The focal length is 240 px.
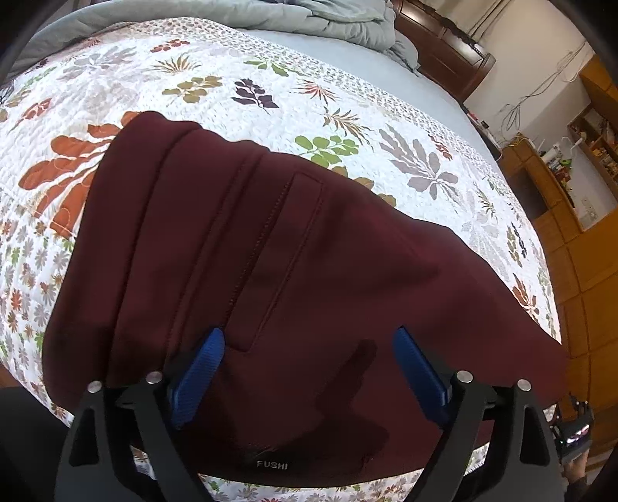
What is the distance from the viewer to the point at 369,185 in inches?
9.09

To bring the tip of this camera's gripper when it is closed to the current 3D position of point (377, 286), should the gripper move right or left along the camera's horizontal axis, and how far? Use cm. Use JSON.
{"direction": "right", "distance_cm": 4.0}

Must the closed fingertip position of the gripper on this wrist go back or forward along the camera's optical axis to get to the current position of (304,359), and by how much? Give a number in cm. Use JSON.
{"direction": "back", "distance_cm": 2.0}

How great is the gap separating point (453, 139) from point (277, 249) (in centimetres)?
63.2

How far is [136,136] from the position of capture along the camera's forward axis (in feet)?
0.288

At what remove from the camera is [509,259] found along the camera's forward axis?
30.9 centimetres

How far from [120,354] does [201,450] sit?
59mm

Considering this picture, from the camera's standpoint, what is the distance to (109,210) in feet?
0.262

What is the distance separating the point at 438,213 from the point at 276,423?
277 millimetres

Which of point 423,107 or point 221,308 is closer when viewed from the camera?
point 221,308

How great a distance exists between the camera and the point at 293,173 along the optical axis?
0.112 m

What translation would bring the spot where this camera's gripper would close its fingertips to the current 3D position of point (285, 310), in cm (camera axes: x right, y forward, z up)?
(-1.1, -2.2, 1.2)

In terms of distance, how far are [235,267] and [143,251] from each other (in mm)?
43

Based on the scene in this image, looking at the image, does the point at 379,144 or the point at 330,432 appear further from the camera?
the point at 379,144

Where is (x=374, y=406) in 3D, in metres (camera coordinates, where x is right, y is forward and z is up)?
(0.038, 0.113, -0.081)

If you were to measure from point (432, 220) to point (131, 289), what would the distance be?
27.8 cm

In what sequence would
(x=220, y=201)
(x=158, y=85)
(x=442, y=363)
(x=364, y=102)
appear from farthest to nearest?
(x=364, y=102), (x=158, y=85), (x=220, y=201), (x=442, y=363)

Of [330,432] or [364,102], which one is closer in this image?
[330,432]

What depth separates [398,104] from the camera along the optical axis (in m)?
0.454

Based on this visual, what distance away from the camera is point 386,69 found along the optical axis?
2.111 ft

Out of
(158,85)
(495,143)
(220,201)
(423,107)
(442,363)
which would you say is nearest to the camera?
(442,363)

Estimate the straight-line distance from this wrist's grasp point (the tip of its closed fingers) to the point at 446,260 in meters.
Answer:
0.126

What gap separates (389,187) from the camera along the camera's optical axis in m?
0.243

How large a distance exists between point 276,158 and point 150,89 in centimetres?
23.1

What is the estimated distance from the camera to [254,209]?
101 millimetres

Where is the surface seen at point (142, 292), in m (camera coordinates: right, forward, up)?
(-0.071, 0.083, -0.013)

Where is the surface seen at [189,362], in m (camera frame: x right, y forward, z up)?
(-0.043, 0.073, -0.036)
